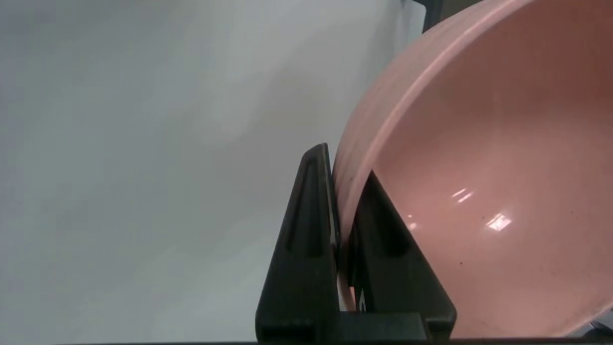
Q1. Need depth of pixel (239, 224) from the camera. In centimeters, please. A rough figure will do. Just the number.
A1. 21

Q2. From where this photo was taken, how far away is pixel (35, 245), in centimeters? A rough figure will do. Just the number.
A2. 12

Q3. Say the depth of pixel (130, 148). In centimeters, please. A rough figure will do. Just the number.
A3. 14

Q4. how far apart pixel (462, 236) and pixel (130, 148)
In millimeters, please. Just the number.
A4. 157

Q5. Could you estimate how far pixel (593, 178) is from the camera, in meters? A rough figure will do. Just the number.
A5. 0.14

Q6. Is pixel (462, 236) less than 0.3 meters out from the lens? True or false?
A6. True

